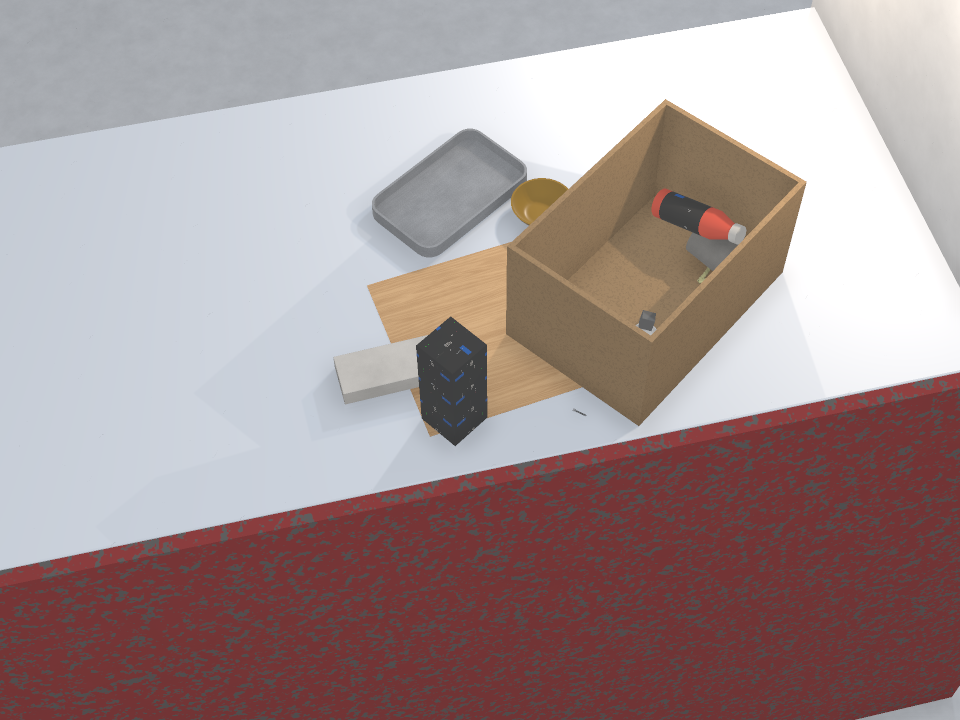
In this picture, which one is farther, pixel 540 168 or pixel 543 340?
pixel 540 168

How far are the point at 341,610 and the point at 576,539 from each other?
0.308 m

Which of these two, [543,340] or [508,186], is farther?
[508,186]

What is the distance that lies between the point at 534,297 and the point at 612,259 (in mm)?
263

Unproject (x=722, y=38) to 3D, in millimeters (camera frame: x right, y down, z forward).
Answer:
(438, -581, 2659)

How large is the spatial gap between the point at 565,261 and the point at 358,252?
0.344m

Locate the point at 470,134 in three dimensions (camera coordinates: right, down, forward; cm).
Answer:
(-1.6, -38.5, 251.3)

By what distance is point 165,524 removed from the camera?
211.6cm

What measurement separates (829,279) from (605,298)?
1.187ft

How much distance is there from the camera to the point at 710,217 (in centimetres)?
227.1

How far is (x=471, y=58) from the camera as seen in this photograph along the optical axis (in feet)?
12.107

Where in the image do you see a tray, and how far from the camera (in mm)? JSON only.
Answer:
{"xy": [449, 192], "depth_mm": 2457}

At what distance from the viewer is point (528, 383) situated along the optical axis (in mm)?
2246

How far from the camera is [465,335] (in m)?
2.059

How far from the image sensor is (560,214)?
2181 mm

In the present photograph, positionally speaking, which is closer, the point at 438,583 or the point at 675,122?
the point at 438,583

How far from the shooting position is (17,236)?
2.416 meters

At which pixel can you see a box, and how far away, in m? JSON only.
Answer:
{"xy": [452, 380], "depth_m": 2.036}

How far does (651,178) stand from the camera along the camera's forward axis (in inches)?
94.20
